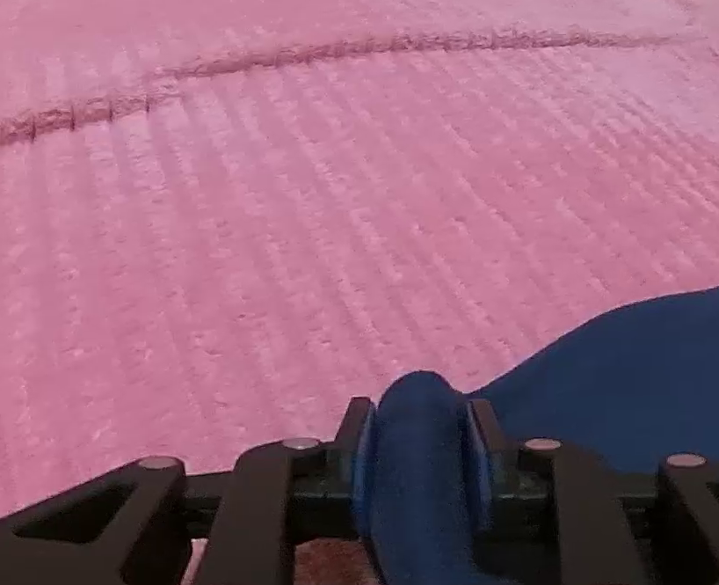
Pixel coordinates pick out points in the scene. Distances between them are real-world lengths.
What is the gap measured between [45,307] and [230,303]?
6.2 cm

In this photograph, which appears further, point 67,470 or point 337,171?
point 337,171

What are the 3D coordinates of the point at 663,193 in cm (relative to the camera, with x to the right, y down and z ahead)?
(14.5, -4.7, 28.6)

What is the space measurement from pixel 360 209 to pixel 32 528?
18.4 centimetres

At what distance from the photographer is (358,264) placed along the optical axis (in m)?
0.225

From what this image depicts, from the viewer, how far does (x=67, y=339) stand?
0.611 ft

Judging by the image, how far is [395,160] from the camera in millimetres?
273

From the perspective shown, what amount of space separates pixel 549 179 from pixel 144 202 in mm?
173

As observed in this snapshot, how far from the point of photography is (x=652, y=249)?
0.830ft

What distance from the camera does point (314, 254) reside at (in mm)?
226

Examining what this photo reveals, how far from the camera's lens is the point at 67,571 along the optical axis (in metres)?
0.070

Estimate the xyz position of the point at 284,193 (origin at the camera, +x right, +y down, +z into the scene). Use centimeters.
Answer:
(-2.9, -3.8, 24.9)

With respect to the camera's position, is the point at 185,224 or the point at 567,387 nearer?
the point at 567,387

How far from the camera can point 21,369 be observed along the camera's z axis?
175mm

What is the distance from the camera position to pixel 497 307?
0.218m

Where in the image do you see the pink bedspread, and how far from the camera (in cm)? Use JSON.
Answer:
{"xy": [256, 136], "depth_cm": 27.4}

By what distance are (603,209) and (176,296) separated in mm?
182
